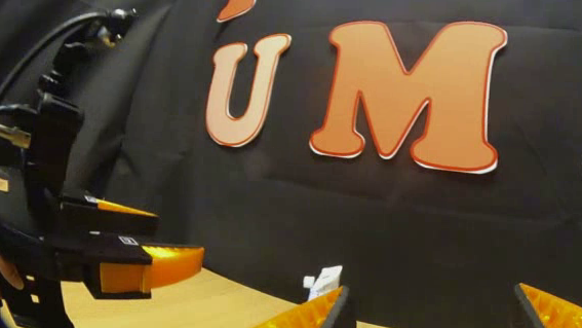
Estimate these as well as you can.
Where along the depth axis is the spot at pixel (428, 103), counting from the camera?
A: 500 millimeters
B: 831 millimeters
A
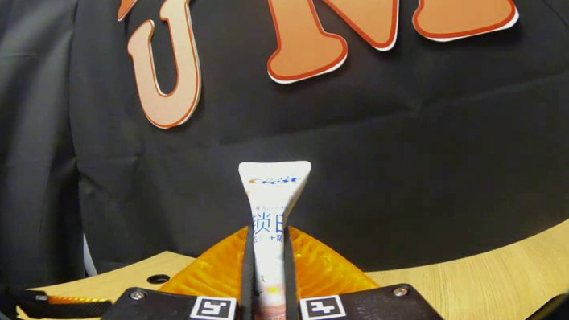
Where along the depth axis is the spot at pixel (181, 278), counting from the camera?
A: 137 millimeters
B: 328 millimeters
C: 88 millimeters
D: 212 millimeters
C
